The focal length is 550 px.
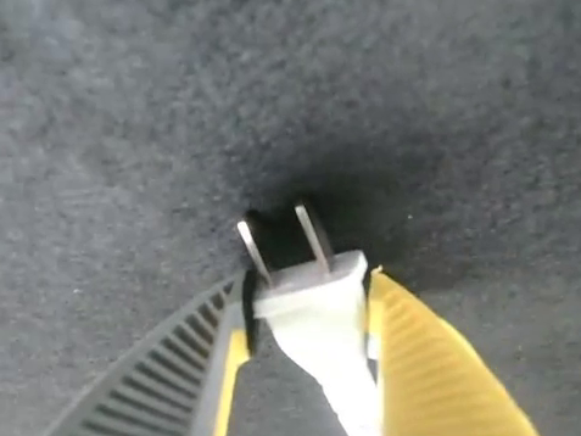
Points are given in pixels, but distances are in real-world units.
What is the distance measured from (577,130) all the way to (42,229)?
104mm

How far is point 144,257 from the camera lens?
121mm

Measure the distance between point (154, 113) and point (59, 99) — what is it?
0.015 meters

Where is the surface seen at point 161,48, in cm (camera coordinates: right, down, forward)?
(-2.0, -2.6, 8.4)

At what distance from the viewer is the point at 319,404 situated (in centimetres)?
17.2

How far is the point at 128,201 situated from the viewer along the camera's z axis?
109 millimetres

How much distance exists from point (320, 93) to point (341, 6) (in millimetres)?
15

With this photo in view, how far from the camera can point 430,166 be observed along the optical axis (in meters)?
0.100

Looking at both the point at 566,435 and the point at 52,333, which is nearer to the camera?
the point at 52,333

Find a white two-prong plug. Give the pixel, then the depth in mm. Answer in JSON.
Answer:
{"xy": [323, 329], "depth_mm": 115}

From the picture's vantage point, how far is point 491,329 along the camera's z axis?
5.42 inches

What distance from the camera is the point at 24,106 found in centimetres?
9.3

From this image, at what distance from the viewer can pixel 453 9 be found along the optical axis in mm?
78

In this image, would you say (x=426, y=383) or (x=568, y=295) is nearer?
(x=426, y=383)

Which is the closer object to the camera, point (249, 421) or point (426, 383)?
point (426, 383)

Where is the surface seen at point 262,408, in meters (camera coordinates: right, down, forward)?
(-0.009, 0.059, 0.174)

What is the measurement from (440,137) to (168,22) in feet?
0.158

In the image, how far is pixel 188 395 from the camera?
0.091 metres
